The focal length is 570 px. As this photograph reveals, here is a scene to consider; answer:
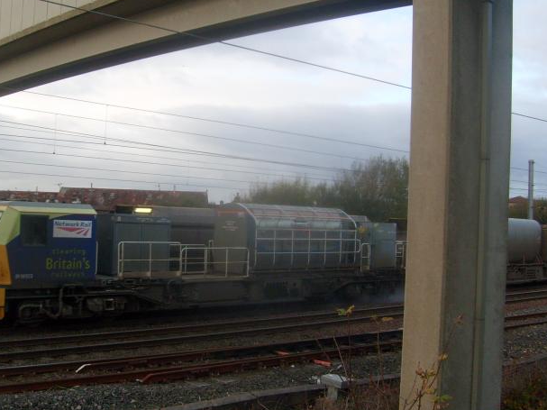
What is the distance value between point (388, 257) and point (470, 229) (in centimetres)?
1567

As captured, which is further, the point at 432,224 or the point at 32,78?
the point at 32,78

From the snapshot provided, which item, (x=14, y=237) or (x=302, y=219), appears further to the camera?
(x=302, y=219)

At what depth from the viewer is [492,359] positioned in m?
5.86

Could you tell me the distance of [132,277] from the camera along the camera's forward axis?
1513 centimetres

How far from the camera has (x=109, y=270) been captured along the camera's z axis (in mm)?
15825

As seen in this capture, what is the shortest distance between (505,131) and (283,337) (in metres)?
9.20

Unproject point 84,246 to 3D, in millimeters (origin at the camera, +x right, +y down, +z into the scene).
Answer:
(-4818, 1058, 14339)

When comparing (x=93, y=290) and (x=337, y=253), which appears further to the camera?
(x=337, y=253)

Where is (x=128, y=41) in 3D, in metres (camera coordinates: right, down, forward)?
(-3.07, -3.47, 11.91)

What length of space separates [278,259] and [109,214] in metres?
5.35

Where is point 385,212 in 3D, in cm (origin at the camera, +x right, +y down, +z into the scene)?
(637, 41, 3322)

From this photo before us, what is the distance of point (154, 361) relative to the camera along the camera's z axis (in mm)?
10718

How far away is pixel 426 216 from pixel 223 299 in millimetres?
11905

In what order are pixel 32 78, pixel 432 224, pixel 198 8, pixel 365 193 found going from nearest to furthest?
pixel 432 224, pixel 198 8, pixel 32 78, pixel 365 193

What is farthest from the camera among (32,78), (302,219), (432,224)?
(302,219)

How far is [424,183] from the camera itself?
548 cm

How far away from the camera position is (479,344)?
5.78m

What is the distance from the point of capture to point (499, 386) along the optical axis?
19.6ft

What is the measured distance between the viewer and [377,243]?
810 inches

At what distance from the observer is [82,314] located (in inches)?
559

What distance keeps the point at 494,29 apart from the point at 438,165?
1.59 meters

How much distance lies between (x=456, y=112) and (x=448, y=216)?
960 mm
